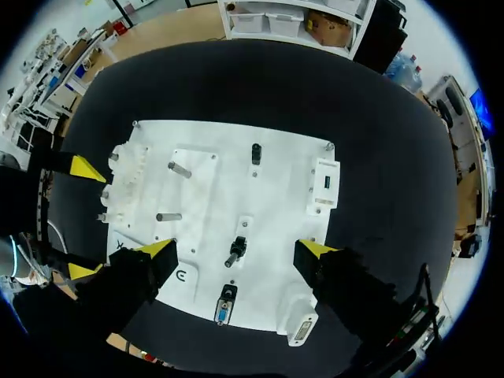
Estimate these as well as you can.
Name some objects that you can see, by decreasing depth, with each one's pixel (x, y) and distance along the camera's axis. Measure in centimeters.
white task board: [235, 199]; 18.0 cm
metal peg: [172, 165]; 14.6 cm
metal peg: [161, 217]; 13.9 cm

